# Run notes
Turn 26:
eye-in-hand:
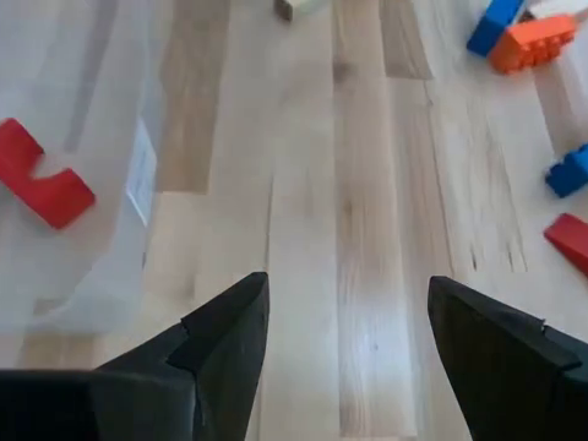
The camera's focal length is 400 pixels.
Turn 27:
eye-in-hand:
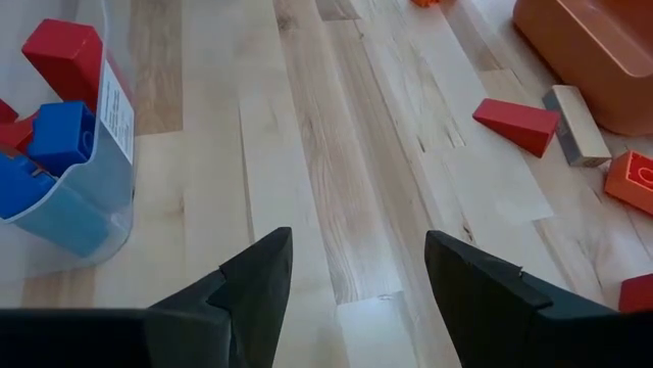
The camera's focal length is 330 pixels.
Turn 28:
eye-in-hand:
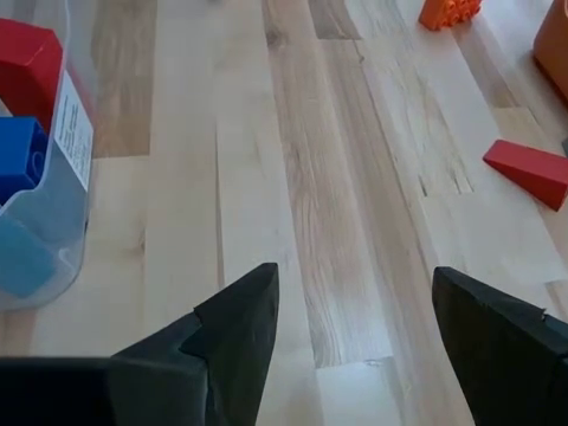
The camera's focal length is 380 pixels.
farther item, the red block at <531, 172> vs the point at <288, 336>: The red block at <531, 172>
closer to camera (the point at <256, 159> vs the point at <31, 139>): The point at <31, 139>
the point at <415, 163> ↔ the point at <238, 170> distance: 13 centimetres
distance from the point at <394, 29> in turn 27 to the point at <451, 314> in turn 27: 31 centimetres
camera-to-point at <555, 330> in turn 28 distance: 6 centimetres
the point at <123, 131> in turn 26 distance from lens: 29 centimetres
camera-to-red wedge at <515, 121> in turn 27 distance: 27 centimetres
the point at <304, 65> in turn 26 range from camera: 32 centimetres
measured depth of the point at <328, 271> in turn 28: 23 centimetres
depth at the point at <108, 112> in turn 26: 29 centimetres
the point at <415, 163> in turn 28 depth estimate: 27 centimetres
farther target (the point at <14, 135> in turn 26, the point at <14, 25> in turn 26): The point at <14, 25> in turn 26
